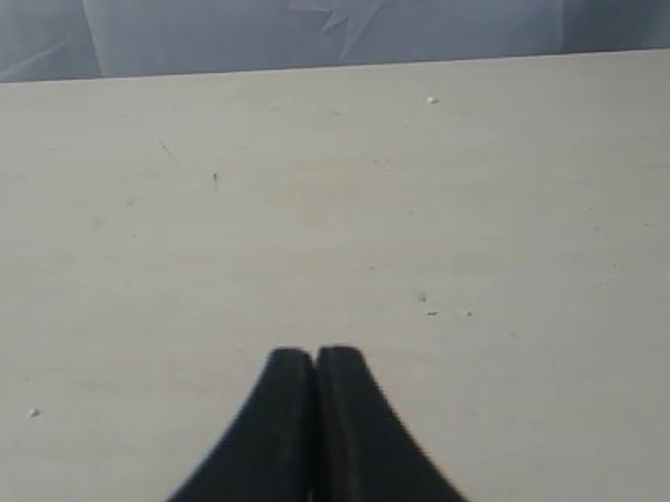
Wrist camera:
Question: between the point at (x=350, y=138) and the point at (x=213, y=60) which is further from camera
Return JSON.
Answer: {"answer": "point at (x=213, y=60)"}

Question: what depth is the point at (x=408, y=471) at
Report lengths in meters. Return JSON.
Answer: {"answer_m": 0.085}

Question: Is the point at (x=93, y=322) farther from the camera than the point at (x=635, y=158)? Return JSON.
Answer: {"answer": false}

